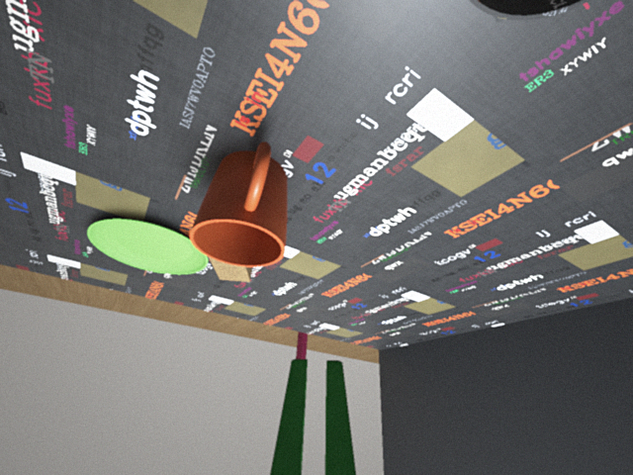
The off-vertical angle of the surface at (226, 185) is 5 deg.
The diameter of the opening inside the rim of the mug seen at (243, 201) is 0.077m.
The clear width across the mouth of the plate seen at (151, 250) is 0.153m.
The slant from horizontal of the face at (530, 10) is 88 deg.
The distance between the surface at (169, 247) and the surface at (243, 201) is 0.266m.
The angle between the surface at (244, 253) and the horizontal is 87 deg.
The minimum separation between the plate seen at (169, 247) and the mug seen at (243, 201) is 0.116m.
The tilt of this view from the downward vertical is 59 deg.
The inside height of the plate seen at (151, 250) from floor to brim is 0.011m.
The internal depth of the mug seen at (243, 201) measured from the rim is 0.080m.
